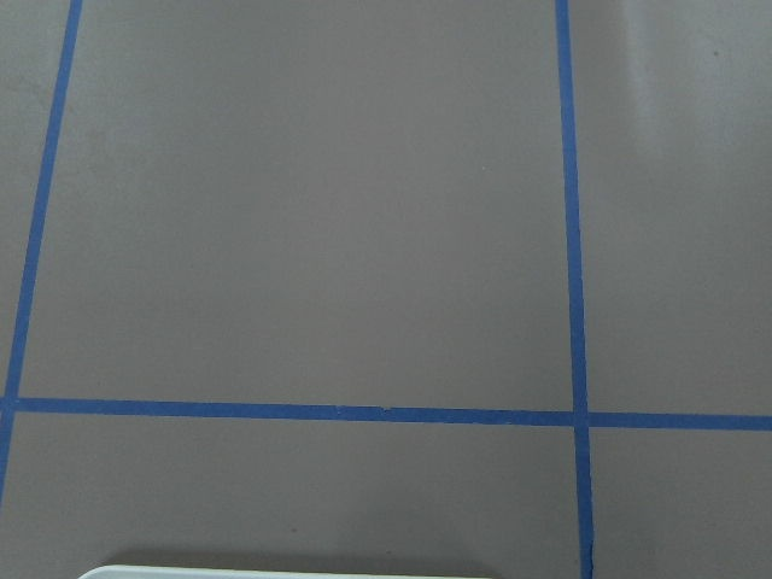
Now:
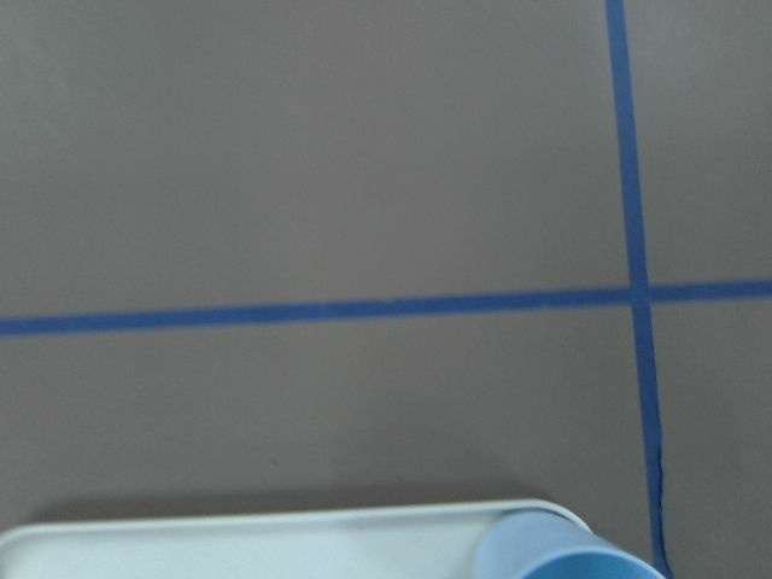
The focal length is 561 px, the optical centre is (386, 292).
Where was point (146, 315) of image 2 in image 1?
[208, 409]
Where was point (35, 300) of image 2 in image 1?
[128, 392]
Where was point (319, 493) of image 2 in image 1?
[325, 558]
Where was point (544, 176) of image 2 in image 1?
[511, 324]
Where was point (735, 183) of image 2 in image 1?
[657, 338]
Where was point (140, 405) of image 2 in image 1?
[197, 478]
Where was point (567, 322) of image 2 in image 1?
[524, 437]
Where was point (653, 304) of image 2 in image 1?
[590, 428]
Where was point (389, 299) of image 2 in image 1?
[389, 410]
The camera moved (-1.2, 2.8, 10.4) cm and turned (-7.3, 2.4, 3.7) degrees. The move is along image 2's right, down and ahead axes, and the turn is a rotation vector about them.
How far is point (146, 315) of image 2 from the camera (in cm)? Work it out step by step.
Match in image 1: (208, 409)
Lens distortion: small
Corrected for the turn = (208, 409) rotated by (7.3, -2.4, -3.7) degrees = (191, 349)
Disparity in x = 191 − 146 = 45 px
Pixels from centre = 191 − 386 = -195 px
Depth = (focal length × move right − pixels from centre × move ahead) / disparity = (561 × (-1.2) − (-195) × 10.4) / 45 = (-673.2 − (-2028)) / 45 = 1354.8 / 45 = 30.1 cm
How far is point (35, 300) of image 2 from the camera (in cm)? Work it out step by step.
Match in image 1: (128, 392)
Lens distortion: small
Corrected for the turn = (128, 392) rotated by (7.3, -2.4, -3.7) degrees = (108, 338)
Disparity in x = 108 − 35 = 73 px
Pixels from centre = 108 − 386 = -278 px
Depth = (focal length × move right − pixels from centre × move ahead) / disparity = (561 × (-1.2) − (-278) × 10.4) / 73 = (-673.2 − (-2891.2)) / 73 = 2218 / 73 = 30.4 cm
